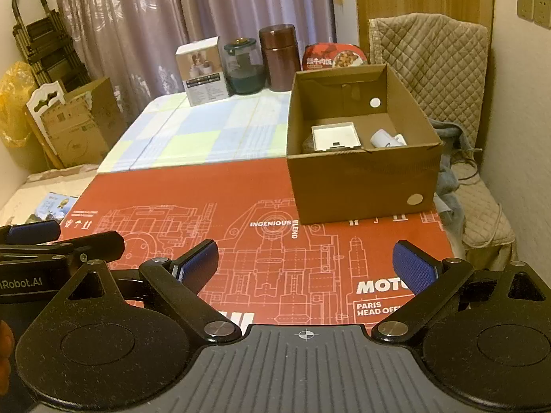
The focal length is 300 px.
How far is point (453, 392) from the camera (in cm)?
3.7
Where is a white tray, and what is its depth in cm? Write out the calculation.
Location: (335, 135)
Endpoints: (312, 139), (357, 135)
Apparent span = sqrt((357 - 312)**2 + (139 - 135)**2) = 45 px
Real span ~ 8.9 cm
Distance = focal length * real span / apparent span = 300 * 8.9 / 45 = 59.3 cm
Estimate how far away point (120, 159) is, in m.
0.685
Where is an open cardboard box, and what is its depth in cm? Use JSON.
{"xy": [362, 176], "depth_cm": 39.3}
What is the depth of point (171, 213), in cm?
50.8
